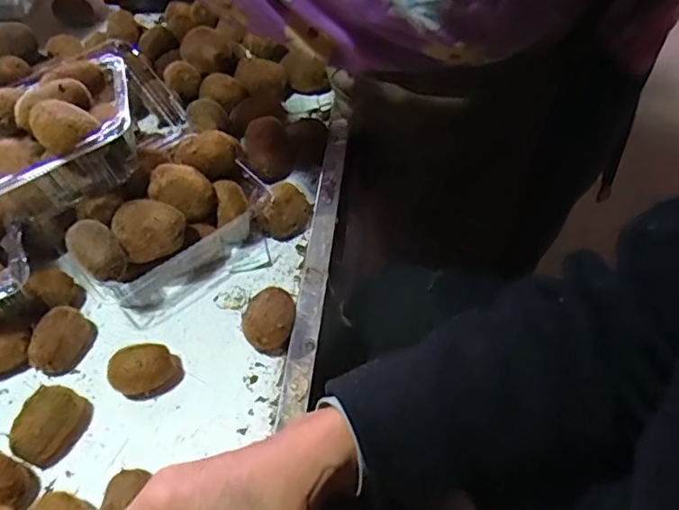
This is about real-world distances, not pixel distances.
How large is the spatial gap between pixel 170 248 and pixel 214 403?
0.129 metres

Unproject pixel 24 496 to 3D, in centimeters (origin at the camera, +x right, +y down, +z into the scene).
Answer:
(-21.8, 16.7, 39.8)

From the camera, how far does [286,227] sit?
52.7 centimetres

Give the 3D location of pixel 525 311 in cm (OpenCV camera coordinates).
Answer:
(11.9, 3.6, 36.8)

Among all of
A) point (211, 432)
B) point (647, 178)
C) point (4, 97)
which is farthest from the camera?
point (647, 178)

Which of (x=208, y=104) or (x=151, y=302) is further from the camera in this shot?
(x=208, y=104)

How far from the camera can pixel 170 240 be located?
46.5 centimetres

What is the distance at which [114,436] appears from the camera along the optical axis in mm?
426

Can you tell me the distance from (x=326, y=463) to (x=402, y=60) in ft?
0.779

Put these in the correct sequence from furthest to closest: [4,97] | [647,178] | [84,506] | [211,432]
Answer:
1. [647,178]
2. [4,97]
3. [211,432]
4. [84,506]

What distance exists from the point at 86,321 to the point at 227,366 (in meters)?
0.129

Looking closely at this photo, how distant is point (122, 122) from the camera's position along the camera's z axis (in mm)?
426

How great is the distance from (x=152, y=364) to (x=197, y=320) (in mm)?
65

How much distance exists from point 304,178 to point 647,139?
5.017 feet

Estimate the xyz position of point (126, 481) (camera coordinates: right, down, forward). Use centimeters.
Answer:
(-13.9, 14.8, 37.7)

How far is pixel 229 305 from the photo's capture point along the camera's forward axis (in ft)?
1.628

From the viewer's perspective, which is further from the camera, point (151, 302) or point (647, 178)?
point (647, 178)

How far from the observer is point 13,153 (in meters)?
0.445

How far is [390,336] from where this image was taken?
0.540 m

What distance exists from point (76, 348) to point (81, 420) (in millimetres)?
59

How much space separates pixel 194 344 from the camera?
18.59 inches

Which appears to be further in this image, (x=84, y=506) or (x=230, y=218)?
(x=230, y=218)

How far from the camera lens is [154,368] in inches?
16.91
